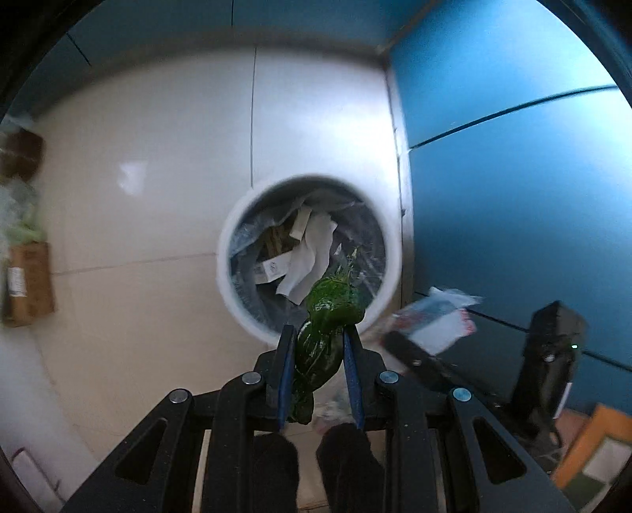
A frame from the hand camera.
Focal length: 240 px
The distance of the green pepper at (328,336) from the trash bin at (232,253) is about 25 centimetres.
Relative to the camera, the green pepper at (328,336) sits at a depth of 11 centimetres.
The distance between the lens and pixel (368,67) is 59 centimetres.
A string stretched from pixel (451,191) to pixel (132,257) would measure 78 centimetres.
